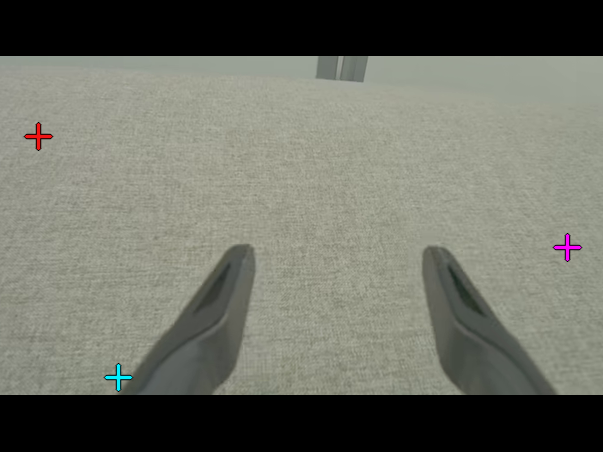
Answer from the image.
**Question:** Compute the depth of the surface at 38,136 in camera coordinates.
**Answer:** It's roughly 9.4 inches from the lens.

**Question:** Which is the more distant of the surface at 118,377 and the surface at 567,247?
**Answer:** The surface at 567,247 is more distant.

